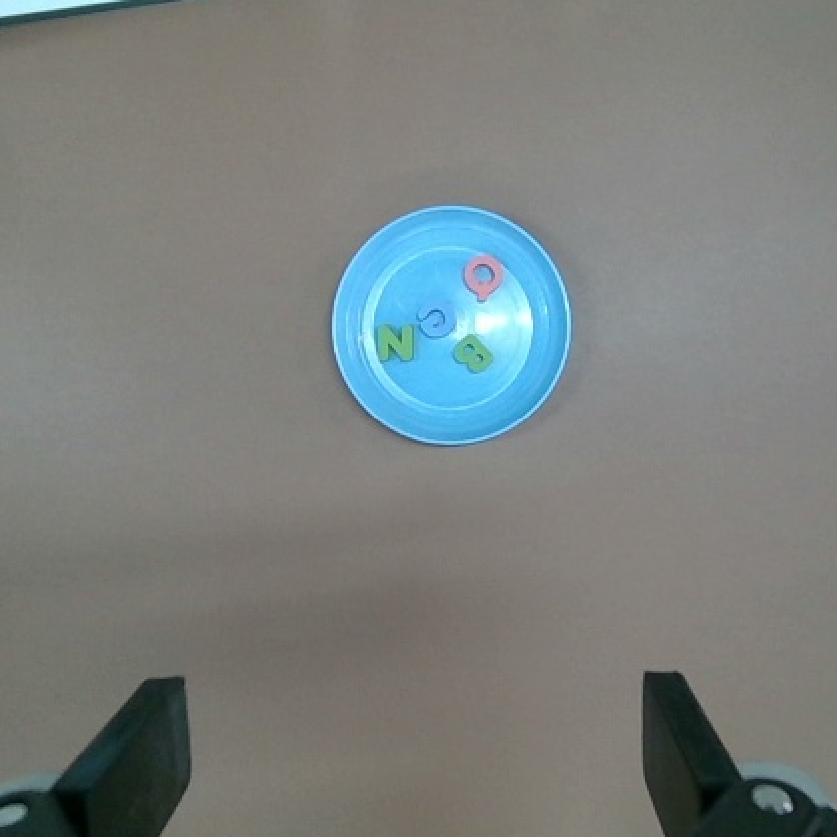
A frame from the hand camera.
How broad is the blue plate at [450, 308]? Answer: About 19.7 cm
